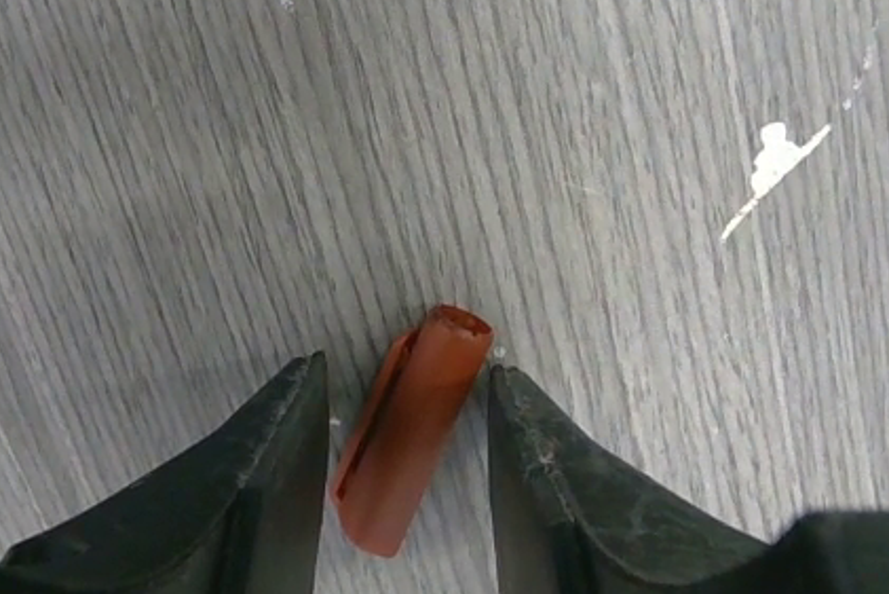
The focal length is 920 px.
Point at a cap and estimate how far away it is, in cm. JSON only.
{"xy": [406, 440], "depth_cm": 14.8}
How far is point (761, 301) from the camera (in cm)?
15.0
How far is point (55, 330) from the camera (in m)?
0.147
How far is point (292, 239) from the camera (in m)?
0.144
